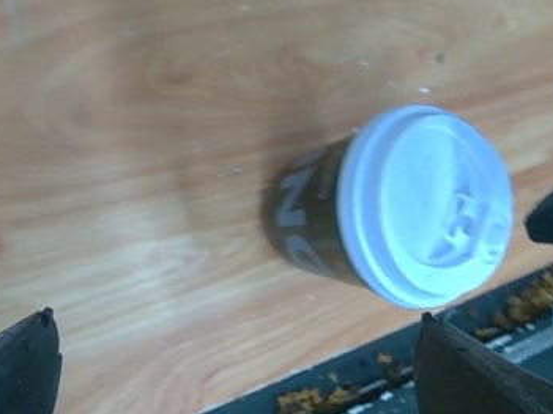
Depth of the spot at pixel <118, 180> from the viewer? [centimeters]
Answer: 33.5 centimeters
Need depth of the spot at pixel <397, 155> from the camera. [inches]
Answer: 11.2 inches
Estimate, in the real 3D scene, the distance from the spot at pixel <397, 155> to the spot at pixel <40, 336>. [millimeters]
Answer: 190 millimeters
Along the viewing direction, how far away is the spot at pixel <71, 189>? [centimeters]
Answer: 32.4 centimeters
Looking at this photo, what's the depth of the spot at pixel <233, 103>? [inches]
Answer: 14.5 inches
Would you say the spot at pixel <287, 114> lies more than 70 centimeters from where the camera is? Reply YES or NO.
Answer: NO
